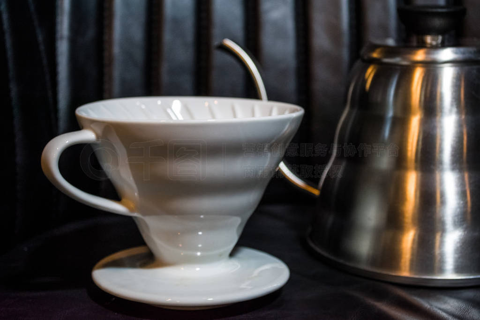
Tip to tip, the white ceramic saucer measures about 103 mm.
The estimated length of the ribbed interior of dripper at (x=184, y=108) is 130 mm.
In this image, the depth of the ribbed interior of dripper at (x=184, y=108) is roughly 501 mm.
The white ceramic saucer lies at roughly 446 mm from the camera.
